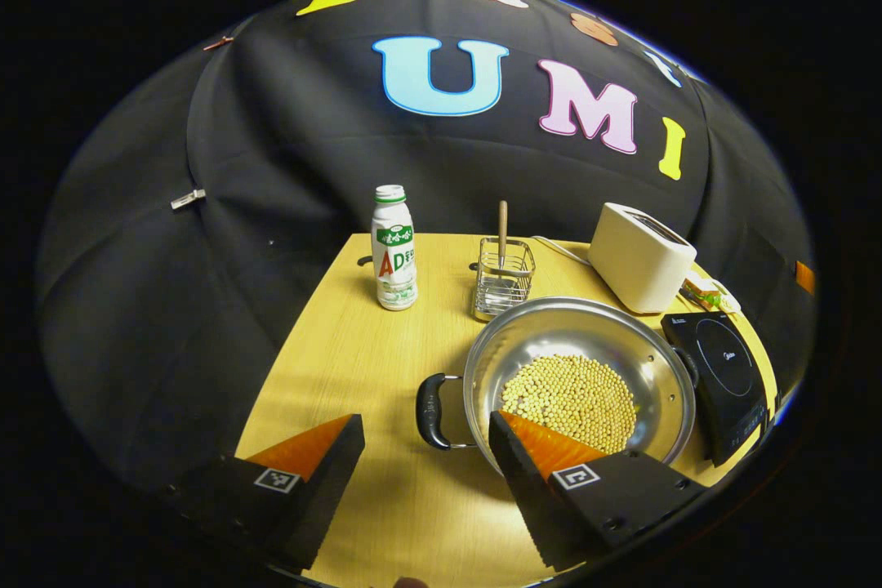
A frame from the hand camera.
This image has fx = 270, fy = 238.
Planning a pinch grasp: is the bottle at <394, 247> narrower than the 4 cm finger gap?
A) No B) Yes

A)

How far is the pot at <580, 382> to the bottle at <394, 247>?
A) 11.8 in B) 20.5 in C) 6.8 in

A)

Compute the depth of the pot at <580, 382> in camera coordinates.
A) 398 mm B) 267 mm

B)

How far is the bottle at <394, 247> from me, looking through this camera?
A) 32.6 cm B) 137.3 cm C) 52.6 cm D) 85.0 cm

A)

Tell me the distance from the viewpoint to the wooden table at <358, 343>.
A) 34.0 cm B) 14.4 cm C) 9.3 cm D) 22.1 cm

A)

